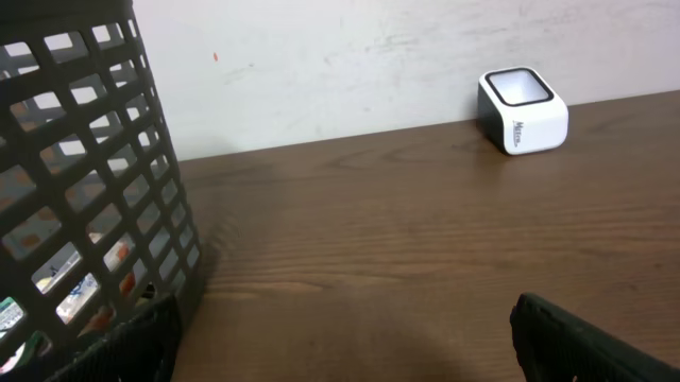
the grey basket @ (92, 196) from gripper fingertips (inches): 7.1
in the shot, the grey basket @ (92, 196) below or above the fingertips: above
